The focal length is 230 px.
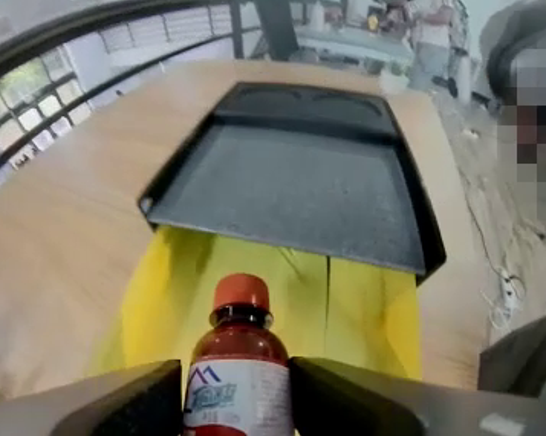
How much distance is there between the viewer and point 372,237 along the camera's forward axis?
150 millimetres

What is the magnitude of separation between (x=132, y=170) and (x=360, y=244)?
1.048 feet

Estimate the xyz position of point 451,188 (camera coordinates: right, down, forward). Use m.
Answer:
(0.256, -0.048, 0.299)

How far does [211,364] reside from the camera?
0.073 m

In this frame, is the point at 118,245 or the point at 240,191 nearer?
the point at 240,191

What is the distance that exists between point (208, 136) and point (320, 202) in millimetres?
138

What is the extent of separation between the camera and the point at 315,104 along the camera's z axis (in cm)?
25.9

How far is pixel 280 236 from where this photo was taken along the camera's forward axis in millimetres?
149

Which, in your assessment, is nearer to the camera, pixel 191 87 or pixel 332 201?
pixel 332 201

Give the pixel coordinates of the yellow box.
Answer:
(367, 308)

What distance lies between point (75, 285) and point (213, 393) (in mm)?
217

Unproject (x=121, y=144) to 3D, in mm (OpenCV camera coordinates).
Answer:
(-266, -141, 360)

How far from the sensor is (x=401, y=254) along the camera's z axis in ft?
0.465

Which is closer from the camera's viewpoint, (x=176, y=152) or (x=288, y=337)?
(x=288, y=337)

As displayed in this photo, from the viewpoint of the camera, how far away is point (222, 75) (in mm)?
599

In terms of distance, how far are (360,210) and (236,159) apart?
0.368 feet

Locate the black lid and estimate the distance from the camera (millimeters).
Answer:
(291, 178), 189 millimeters

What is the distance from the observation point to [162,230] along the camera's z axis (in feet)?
0.552

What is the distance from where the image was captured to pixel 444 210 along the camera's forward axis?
268 mm
